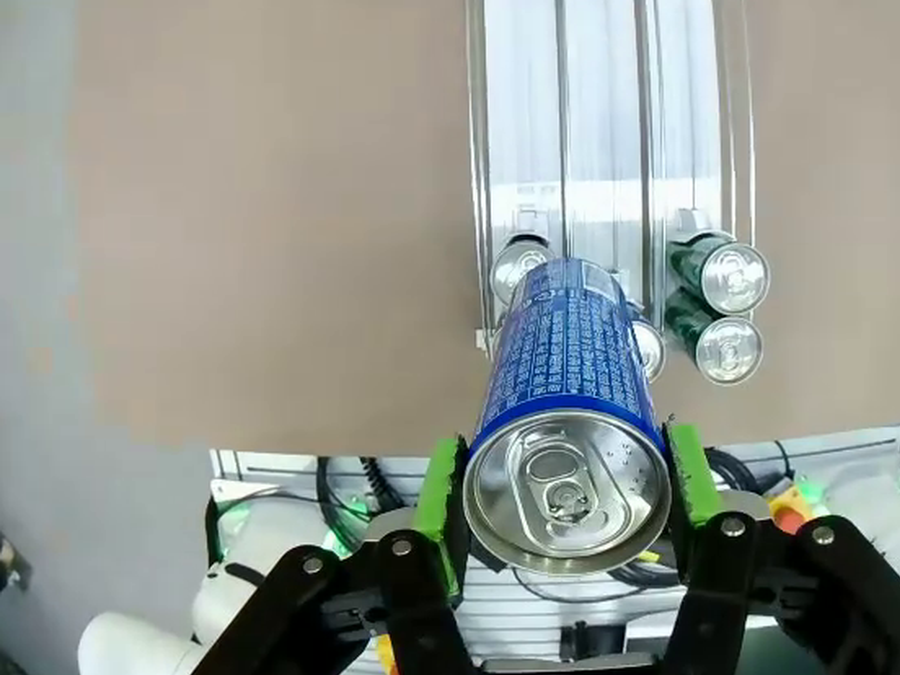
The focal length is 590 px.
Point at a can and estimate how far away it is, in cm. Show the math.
Location: (723, 271)
Edges: (696, 295), (741, 243)
Size in the image = sqrt((741 - 696)^2 + (295 - 243)^2) = 69 px
Physical size ≈ 4.9 cm
Depth = focal length * physical size / size in the image = 590 * 4.9 / 69 = 41.9 cm
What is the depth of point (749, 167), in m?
0.520
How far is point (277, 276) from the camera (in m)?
0.554
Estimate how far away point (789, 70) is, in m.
0.500
